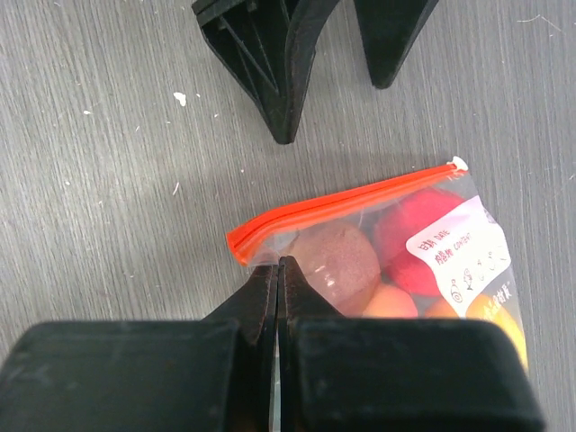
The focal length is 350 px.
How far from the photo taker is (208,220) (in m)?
0.265

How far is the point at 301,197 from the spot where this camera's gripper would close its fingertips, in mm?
140

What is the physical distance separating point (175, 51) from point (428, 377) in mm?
272

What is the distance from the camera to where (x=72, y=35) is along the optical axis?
0.232 metres

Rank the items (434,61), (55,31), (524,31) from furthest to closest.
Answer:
(524,31), (434,61), (55,31)

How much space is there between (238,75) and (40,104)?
0.139 metres

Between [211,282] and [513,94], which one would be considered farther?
[513,94]

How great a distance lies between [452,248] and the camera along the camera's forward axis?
0.656 feet

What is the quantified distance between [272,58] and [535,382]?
1.389ft

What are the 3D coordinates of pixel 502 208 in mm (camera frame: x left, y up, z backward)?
(-215, 12, -344)

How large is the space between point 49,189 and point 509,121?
1.303ft

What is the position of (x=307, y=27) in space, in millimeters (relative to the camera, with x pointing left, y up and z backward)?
(-10, 77, -140)

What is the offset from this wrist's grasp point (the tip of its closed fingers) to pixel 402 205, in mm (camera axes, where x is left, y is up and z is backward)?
(-79, 27, -77)

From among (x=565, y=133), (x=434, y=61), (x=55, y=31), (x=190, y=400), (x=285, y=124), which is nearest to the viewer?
(x=190, y=400)

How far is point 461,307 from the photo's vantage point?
0.616 ft

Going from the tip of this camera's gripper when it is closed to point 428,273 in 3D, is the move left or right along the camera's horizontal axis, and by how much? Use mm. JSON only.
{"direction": "right", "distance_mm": 80}

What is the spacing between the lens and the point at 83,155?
0.239 metres

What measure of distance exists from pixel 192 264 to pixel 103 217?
69mm

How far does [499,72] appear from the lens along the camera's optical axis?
0.331 metres

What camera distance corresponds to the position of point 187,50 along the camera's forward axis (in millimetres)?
252

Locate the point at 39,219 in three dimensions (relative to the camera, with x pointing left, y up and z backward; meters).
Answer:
(0.163, 0.001, -0.234)

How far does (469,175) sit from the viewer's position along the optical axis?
0.329 meters

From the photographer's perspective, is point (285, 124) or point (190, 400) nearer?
point (190, 400)

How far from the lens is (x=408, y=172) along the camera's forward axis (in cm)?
31.1

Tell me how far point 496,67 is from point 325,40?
175 mm

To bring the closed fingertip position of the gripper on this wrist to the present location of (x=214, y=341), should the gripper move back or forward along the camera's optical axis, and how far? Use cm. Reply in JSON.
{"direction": "back", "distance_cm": 11.3}

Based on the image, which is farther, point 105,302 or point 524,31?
point 524,31
